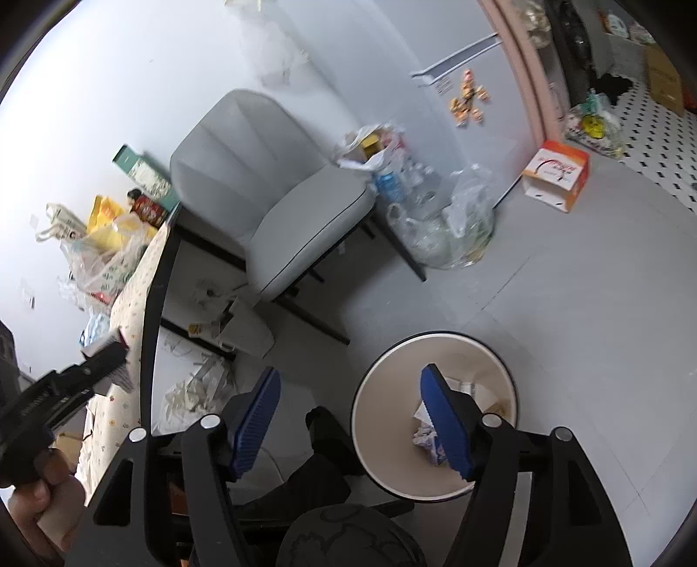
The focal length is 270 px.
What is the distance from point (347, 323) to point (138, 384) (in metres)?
0.846

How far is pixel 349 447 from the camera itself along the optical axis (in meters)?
0.735

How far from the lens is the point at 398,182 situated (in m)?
0.808

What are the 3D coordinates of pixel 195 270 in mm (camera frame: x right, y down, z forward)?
(-722, -138, 1117)

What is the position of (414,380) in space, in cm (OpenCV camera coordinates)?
(12.2, 14.9, 46.5)

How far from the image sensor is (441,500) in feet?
0.811

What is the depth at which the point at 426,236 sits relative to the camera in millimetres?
793

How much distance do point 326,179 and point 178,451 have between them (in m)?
0.821

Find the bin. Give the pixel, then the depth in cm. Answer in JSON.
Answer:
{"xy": [392, 425], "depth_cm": 44.7}

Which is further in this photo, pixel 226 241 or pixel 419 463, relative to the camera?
pixel 226 241

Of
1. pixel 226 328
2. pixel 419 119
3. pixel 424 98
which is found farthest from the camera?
pixel 226 328

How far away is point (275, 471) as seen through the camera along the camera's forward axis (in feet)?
2.964

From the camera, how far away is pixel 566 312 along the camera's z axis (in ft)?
1.899

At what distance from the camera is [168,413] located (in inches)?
44.96

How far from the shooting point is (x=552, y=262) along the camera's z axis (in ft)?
2.166

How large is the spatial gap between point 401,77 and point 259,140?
517mm

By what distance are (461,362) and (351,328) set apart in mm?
631

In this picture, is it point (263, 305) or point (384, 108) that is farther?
point (263, 305)
